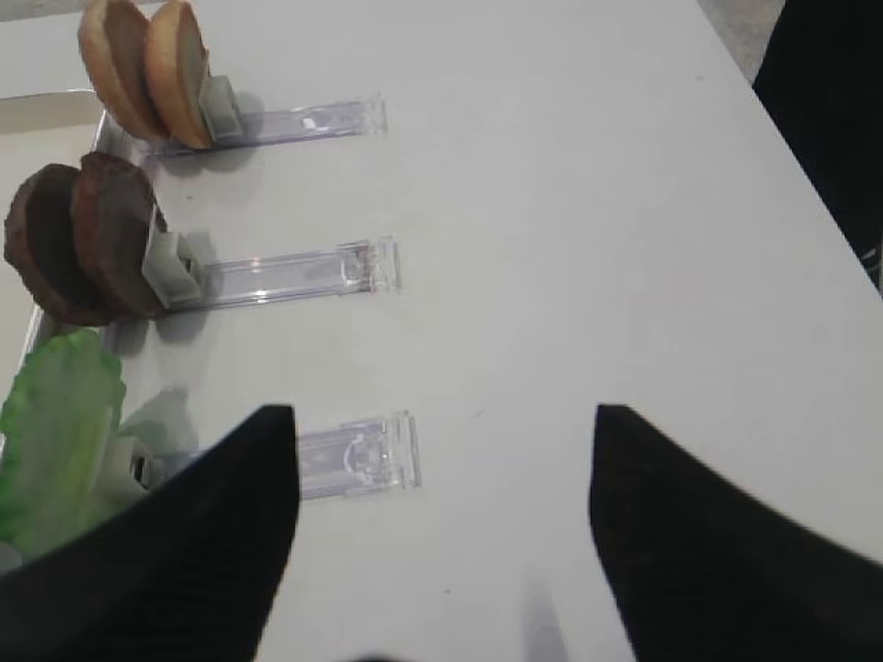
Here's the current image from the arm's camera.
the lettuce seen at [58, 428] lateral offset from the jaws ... Left 15.4 centimeters.
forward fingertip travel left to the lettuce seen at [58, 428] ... 13.2 centimeters.
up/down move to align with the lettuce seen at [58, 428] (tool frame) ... Down 7.6 centimeters.
